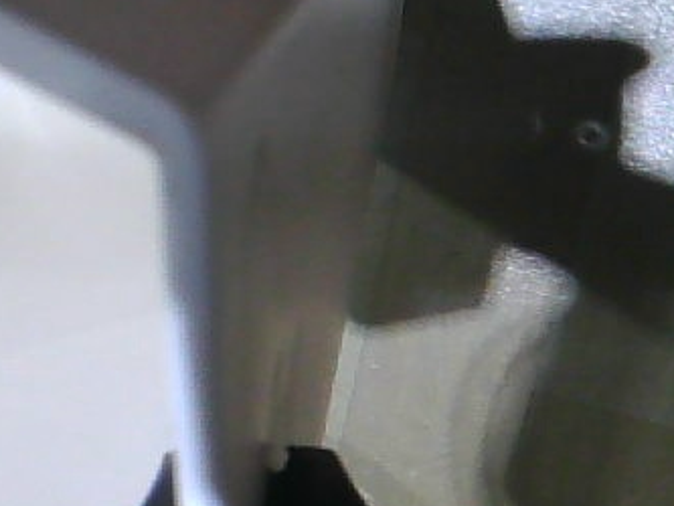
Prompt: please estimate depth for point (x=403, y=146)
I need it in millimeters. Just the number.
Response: 681

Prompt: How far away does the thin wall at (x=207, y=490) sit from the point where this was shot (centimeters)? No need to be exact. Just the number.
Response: 10

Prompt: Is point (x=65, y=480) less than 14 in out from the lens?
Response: yes

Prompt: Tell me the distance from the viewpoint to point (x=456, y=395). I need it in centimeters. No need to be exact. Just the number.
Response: 73

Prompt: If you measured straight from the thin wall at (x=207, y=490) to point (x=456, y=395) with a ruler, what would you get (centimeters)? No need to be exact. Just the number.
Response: 64

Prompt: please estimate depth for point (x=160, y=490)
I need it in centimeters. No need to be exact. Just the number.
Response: 10

